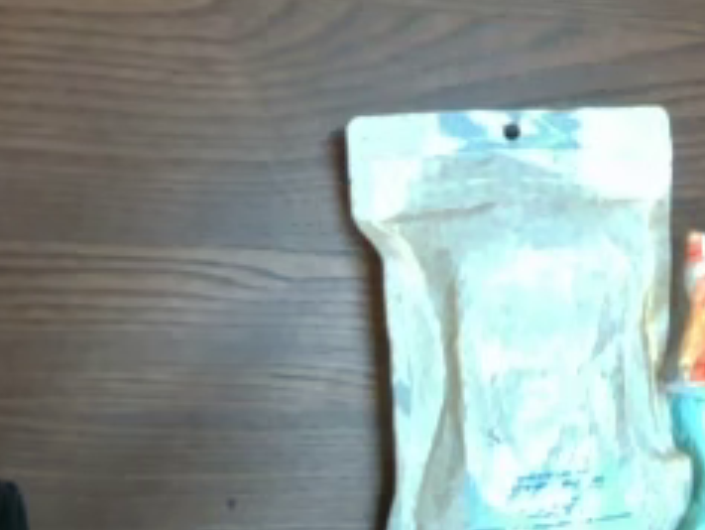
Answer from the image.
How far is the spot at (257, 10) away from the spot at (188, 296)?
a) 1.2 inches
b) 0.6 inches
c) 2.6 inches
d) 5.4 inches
d
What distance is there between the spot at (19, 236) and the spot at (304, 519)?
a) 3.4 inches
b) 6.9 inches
b
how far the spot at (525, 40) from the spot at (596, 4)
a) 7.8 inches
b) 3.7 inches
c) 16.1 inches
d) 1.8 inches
d
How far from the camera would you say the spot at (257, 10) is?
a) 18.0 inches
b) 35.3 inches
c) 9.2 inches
a
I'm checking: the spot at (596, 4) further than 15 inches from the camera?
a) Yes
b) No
a
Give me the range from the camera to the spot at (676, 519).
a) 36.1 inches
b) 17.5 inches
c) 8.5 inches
b
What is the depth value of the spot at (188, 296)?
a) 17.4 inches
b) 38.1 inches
a
